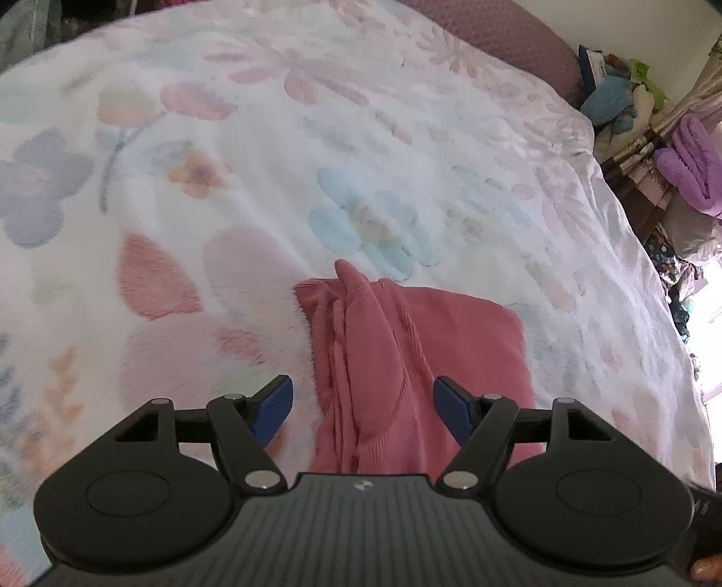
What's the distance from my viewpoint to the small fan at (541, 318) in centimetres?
not in this picture

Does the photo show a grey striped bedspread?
no

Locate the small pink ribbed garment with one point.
(406, 361)

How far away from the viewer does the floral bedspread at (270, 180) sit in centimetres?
32.6

